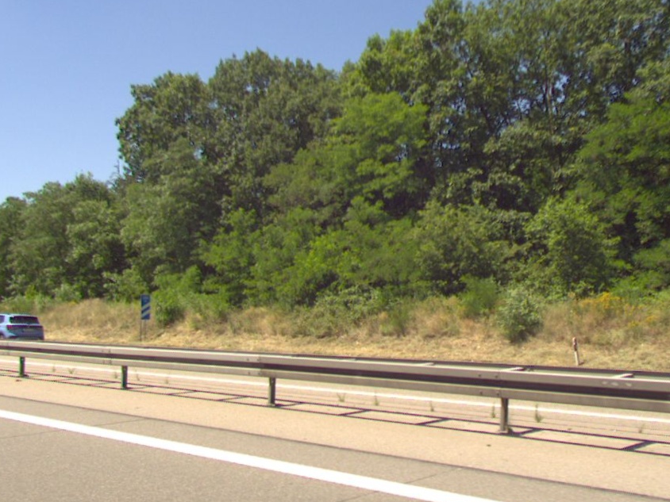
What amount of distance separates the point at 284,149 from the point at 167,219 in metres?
11.3

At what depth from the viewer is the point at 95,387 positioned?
48.8ft

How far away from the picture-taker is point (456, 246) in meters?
37.9

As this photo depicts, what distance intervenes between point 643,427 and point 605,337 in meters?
20.7

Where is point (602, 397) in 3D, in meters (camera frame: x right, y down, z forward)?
(2.64, 1.41, 7.69)

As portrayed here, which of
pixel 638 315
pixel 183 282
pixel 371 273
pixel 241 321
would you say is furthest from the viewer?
pixel 183 282

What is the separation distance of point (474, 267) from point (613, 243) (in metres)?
6.28

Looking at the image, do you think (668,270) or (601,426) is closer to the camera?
(601,426)

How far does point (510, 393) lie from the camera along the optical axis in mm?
8459

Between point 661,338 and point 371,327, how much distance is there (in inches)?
545

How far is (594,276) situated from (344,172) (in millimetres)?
19397

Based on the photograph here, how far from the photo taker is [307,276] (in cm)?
4207

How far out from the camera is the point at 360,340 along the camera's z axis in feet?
122

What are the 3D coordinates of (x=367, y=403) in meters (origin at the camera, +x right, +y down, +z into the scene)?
(0.51, 2.32, 12.27)

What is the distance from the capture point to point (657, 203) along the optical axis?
131 feet

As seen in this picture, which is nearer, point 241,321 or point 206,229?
point 241,321

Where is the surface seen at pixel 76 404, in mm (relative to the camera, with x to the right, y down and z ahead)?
(-3848, 2236, 11865)

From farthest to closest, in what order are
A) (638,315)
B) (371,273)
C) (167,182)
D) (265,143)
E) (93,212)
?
(93,212) > (167,182) > (265,143) > (371,273) > (638,315)

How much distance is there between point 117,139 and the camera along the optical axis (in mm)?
75810

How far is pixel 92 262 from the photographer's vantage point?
73.4 m

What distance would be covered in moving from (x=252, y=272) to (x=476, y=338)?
1752 centimetres

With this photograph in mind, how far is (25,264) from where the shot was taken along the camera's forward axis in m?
77.0

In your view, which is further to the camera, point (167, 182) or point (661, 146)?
point (167, 182)
